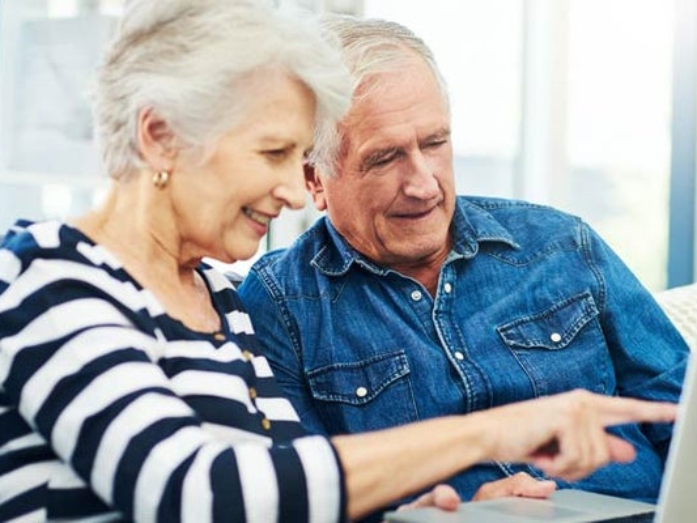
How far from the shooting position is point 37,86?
2.79m

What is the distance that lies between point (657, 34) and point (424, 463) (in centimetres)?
327

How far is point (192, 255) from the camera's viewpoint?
1.50m

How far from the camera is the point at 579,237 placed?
2.01m

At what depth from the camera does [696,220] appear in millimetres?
4276

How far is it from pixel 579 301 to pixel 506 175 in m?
2.08

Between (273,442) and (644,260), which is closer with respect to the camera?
(273,442)

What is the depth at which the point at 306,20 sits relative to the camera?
1.54 meters

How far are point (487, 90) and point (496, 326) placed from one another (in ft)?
6.97

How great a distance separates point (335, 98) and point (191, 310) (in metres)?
0.27

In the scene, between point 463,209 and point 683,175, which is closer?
point 463,209

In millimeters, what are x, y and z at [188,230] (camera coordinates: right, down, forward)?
(-161, -31, 1456)

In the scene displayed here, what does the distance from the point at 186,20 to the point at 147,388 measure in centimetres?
39

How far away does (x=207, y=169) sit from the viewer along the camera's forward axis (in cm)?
142

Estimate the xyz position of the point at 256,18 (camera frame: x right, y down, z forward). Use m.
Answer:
(-0.09, -0.24, 1.43)

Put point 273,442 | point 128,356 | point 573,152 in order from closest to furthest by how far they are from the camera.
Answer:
1. point 128,356
2. point 273,442
3. point 573,152

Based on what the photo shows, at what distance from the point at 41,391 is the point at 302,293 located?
2.16 feet

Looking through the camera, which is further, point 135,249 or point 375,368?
point 375,368

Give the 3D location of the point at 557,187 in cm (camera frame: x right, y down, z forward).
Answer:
(59, -21, 398)

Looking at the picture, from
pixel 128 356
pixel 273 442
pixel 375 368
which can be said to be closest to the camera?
pixel 128 356

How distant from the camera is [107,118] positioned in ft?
4.75

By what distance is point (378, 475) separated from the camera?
3.98 feet

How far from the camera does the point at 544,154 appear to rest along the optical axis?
398 centimetres
